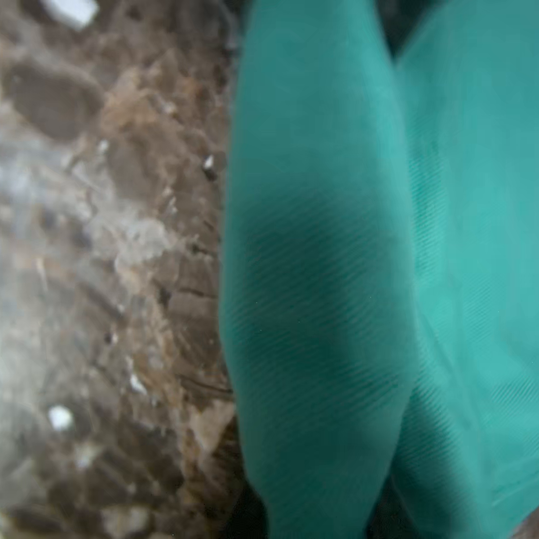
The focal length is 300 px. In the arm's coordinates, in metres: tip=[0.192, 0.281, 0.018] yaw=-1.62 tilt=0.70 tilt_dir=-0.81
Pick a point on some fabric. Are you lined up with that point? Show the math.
Fabric: pixel (467, 346)
Going straight down, the gripper lands at: (316, 448)
Gap right in the picture ≈ 0.058 m
Gap up in the picture ≈ 0.026 m
Picture right, in the arm's axes = (cos(yaw), sin(yaw)) = (cos(-1.62), sin(-1.62)) = (-0.049, -0.999)
Picture up, in the arm's axes = (-sin(yaw), cos(yaw)) = (0.999, -0.049)
Move = gap right × picture right + gap up × picture up = 0.058 × (-0.049, -0.999) + 0.026 × (0.999, -0.049) = (0.023, -0.059) m
New position = tip + move = (0.192, 0.281) + (0.023, -0.059) = (0.215, 0.222) m
Distance to move = √(0.023² + (-0.059)²) = 0.063 m
Lined up (within 0.02 m)? 0.063 ≥ 0.02, so no
